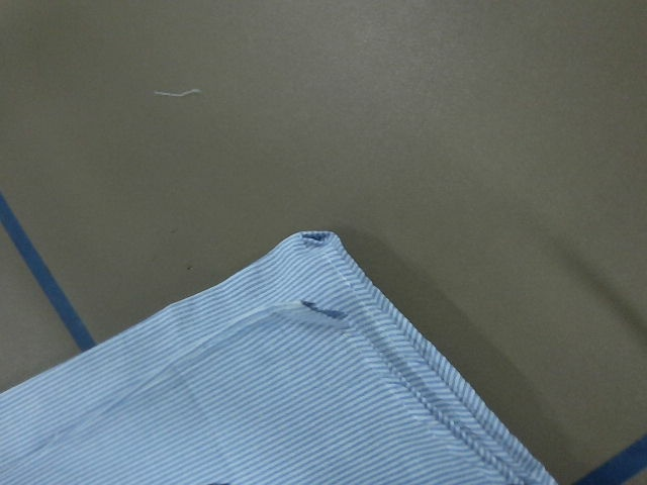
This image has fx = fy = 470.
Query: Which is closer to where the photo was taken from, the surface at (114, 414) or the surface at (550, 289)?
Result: Going with the surface at (550, 289).
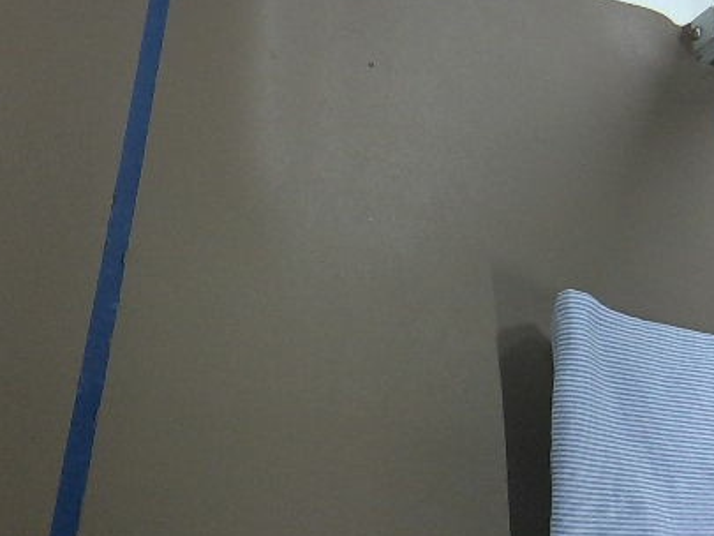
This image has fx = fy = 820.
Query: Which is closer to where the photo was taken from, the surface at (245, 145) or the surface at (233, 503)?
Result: Going with the surface at (233, 503).
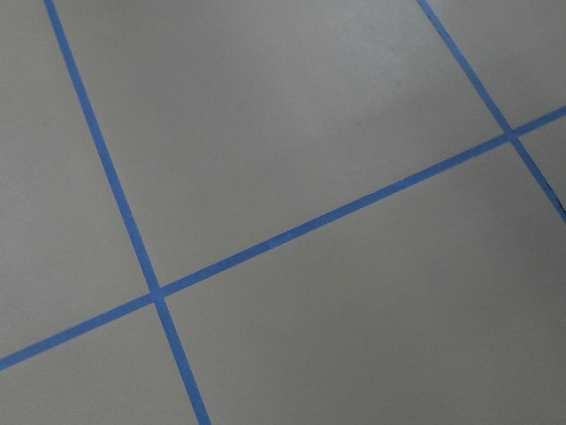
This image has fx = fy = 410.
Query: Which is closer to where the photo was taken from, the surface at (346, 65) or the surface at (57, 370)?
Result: Going with the surface at (57, 370).
